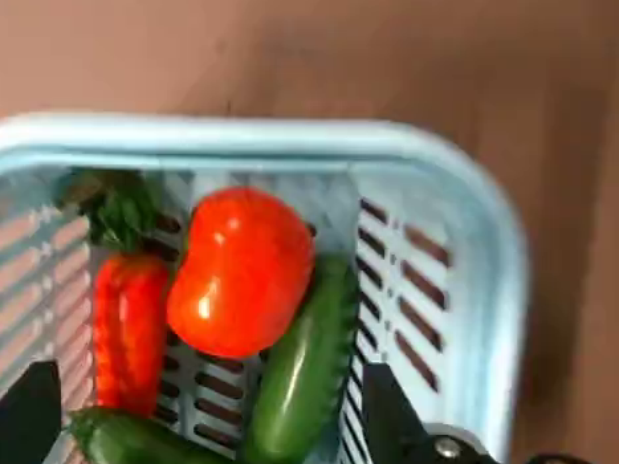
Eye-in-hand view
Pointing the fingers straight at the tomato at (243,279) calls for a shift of 0.8 cm right and 0.4 cm up.
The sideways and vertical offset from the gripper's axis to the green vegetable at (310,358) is 4.5 cm right and 5.4 cm down.
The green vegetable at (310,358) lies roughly 14.0 cm from the fingertips.
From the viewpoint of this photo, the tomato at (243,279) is 23.4 cm away.
